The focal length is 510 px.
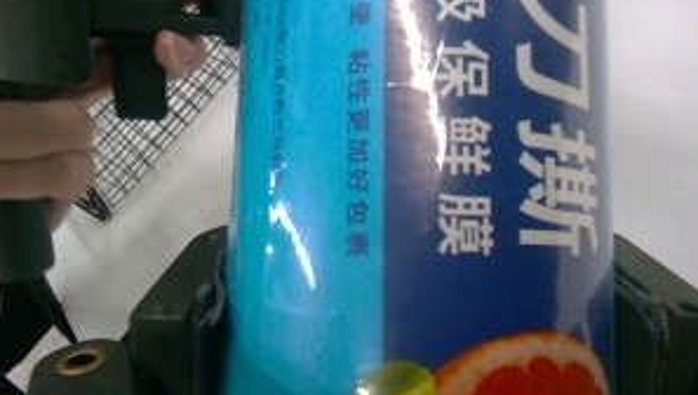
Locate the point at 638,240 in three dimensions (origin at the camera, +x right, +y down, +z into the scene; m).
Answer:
(0.099, 0.015, 0.172)

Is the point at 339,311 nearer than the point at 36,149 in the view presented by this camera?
Yes

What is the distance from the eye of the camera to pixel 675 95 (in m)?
0.192

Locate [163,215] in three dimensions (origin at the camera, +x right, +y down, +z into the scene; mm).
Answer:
(-116, 11, 320)

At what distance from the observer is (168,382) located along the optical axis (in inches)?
2.47

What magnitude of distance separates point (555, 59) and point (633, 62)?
0.182m

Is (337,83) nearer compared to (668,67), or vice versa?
(337,83)

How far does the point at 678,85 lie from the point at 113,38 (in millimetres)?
201

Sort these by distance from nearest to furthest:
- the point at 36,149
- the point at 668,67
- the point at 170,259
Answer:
the point at 36,149 < the point at 668,67 < the point at 170,259

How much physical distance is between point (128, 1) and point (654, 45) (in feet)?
0.645

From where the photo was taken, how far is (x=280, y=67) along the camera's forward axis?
0.058 m

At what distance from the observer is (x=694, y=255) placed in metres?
0.161

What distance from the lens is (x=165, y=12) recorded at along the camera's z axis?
158mm

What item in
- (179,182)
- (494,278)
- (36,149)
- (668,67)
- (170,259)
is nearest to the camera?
(494,278)

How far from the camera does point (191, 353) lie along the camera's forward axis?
0.062 m

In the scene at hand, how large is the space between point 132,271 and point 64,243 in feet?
0.301

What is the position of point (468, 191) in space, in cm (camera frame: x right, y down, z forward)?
(1.2, -0.1, 5.2)

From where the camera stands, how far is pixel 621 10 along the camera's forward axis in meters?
0.225

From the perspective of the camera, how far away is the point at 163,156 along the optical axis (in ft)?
1.164

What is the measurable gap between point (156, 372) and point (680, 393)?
2.67 inches

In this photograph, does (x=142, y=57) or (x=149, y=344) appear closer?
(x=149, y=344)

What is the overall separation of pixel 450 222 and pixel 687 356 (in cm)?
4.0

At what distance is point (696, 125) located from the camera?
0.597 feet
